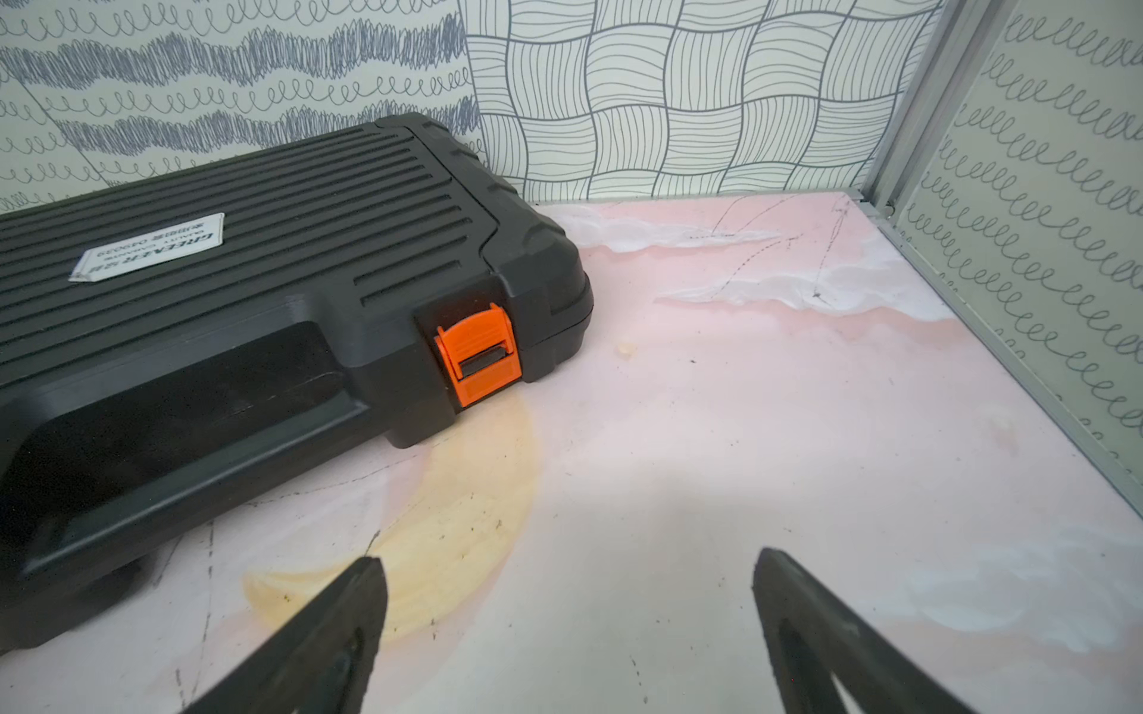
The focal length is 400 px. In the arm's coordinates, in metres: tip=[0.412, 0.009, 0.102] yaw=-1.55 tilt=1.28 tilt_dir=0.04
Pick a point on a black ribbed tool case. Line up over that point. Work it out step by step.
Black ribbed tool case: pixel (387, 291)
Where the gripper would land: (579, 664)
Error right in the image ≈ -0.087 m
Error up in the image ≈ 0.119 m
Image right, in the arm's axes = (cos(yaw), sin(yaw)) = (cos(-1.55), sin(-1.55)) = (0.021, -1.000)
Image up, in the arm's axes = (-sin(yaw), cos(yaw)) = (1.000, 0.021)
Move = error right · image right + error up · image up = -0.087 · (0.021, -1.000) + 0.119 · (1.000, 0.021) = (0.117, 0.089) m
New position = tip + move = (0.412, 0.009) + (0.117, 0.089) = (0.529, 0.098) m
Length of the move = √(0.117² + 0.089²) = 0.147 m
Lined up before moving (within 0.02 m)? 0.147 ≥ 0.02, so no
